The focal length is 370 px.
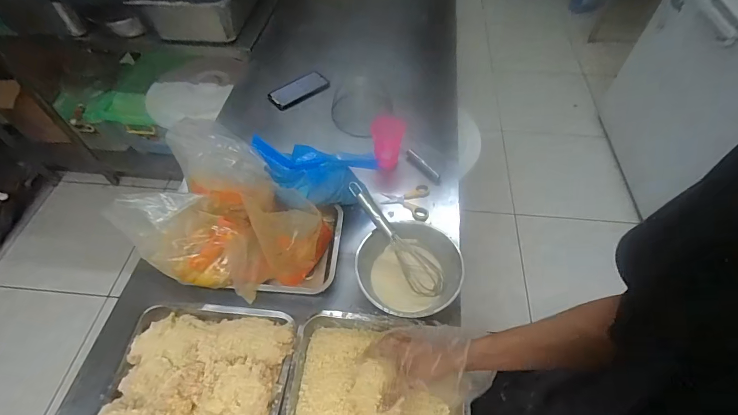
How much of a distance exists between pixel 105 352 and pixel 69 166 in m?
2.13

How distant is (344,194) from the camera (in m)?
0.78

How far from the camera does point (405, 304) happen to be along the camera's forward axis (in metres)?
0.70

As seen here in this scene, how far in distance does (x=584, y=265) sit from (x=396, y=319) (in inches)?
59.01

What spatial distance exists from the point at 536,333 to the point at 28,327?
2175mm

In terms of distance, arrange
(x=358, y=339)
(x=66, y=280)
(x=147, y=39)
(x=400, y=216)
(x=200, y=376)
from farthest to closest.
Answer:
(x=66, y=280) → (x=147, y=39) → (x=400, y=216) → (x=358, y=339) → (x=200, y=376)

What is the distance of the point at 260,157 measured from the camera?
28.04 inches

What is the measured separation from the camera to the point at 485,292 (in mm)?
1690

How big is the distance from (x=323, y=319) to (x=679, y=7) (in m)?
1.96

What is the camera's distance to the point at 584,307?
17.48 inches

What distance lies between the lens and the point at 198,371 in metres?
0.59

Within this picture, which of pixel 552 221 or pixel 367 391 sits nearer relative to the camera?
pixel 367 391

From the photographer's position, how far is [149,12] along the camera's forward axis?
4.127 ft

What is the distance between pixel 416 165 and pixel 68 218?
2.01 m

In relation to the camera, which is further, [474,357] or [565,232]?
[565,232]

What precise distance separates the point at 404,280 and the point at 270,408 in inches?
12.40

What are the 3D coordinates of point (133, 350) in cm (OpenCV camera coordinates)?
(-40.0, 24.3, 63.6)

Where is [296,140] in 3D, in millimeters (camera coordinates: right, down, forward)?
(-203, -187, 1044)

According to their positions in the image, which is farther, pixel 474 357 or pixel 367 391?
pixel 367 391

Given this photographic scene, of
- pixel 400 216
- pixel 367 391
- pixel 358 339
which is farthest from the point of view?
pixel 400 216

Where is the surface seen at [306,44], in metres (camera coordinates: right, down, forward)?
(-0.238, -0.615, 1.413)

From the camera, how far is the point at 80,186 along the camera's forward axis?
213.8cm

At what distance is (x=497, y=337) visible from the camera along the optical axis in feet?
1.52
